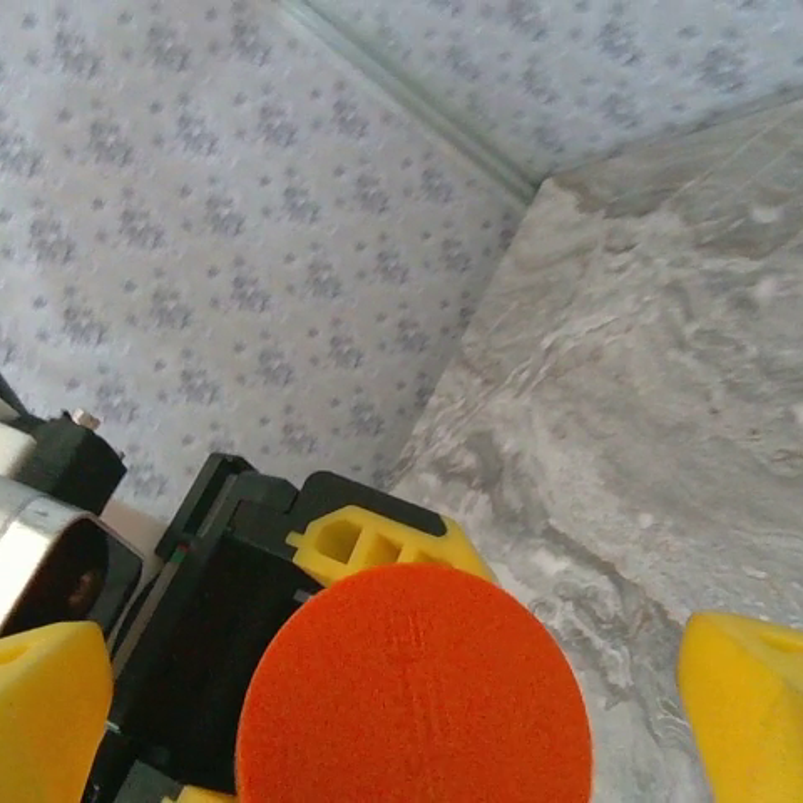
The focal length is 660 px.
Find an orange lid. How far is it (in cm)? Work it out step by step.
Position in the image: (412, 685)
Opposite edges: (251, 683), (576, 683)
Size in the image = 576 - 251 = 325 px
True size ≈ 4.4 cm
Depth = focal length × true size / size in the image = 660 × 4.4 / 325 = 8.9 cm
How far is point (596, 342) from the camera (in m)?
0.55
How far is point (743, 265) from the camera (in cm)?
45.4
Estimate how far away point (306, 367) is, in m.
0.76
